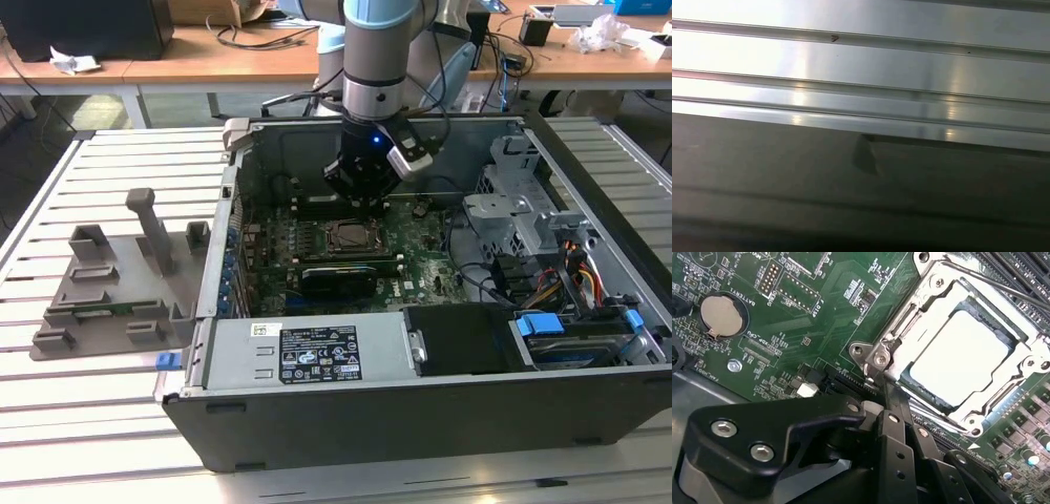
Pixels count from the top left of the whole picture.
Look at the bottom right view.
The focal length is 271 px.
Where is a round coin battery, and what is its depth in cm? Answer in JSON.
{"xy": [722, 316], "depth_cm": 13.4}
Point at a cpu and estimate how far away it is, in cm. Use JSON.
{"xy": [959, 354], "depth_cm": 14.5}
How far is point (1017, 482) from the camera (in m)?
0.205
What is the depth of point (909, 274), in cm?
13.3
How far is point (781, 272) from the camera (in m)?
0.131
